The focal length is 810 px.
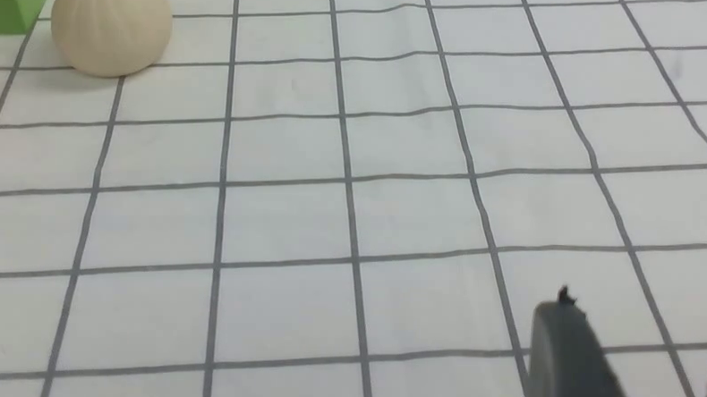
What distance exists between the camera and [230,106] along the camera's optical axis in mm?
342

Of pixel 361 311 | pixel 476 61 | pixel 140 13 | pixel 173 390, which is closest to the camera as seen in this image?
pixel 173 390

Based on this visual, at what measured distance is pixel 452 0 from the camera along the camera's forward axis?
0.402 metres

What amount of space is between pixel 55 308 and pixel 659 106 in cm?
25.0

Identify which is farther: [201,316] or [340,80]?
[340,80]

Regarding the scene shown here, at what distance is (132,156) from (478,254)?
14.0 centimetres

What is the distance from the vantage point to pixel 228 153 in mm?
320

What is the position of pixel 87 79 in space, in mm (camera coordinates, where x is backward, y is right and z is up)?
(-354, -118, 53)

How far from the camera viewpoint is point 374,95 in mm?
348

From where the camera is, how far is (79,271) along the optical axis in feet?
0.911

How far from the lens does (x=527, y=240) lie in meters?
0.290

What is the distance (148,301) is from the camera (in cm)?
26.9

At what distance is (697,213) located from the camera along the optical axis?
0.986 feet

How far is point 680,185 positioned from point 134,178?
0.680 feet

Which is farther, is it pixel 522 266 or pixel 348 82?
pixel 348 82

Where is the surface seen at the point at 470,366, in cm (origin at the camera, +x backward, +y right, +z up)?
(-25.3, 3.6, -5.2)

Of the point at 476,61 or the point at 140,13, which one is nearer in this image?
the point at 140,13

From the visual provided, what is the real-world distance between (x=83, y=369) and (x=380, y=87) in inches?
6.76

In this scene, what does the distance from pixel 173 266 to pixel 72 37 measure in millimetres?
122

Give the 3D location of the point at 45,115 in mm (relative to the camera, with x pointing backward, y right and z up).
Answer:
(-336, -129, 35)

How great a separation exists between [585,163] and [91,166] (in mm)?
193

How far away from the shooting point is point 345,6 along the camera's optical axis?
397mm

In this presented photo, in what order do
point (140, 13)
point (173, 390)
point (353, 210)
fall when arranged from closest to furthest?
1. point (173, 390)
2. point (353, 210)
3. point (140, 13)
